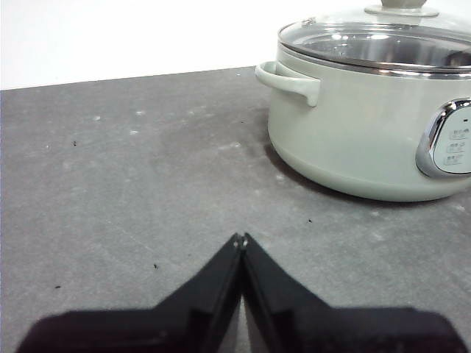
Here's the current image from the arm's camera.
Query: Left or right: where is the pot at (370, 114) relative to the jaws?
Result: right
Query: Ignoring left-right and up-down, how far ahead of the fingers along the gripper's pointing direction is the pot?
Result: 166 mm
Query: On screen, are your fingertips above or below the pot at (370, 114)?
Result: below
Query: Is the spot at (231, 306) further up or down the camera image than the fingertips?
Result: down
